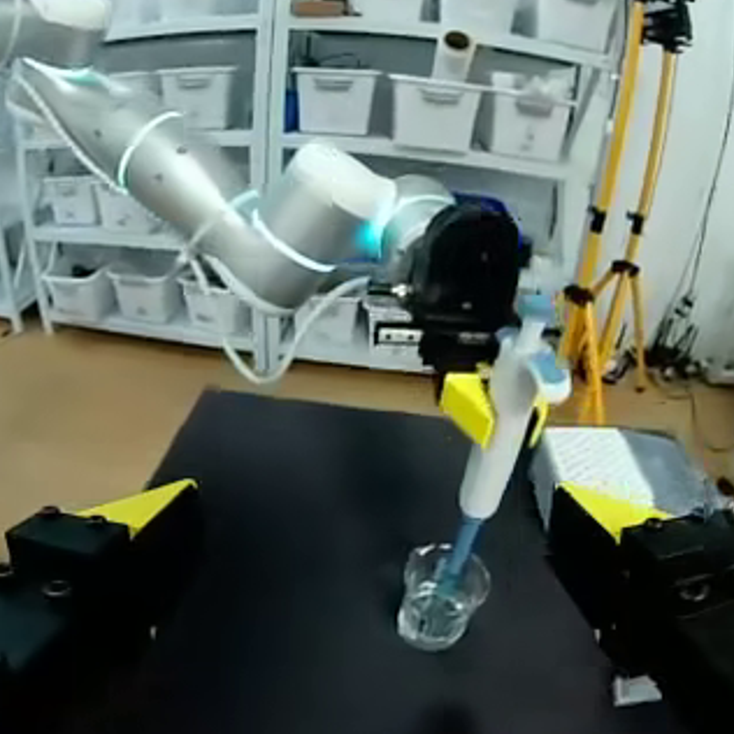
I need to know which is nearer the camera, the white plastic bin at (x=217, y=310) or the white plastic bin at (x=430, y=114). white plastic bin at (x=430, y=114)
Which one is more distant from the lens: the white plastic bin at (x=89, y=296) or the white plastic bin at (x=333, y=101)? white plastic bin at (x=89, y=296)
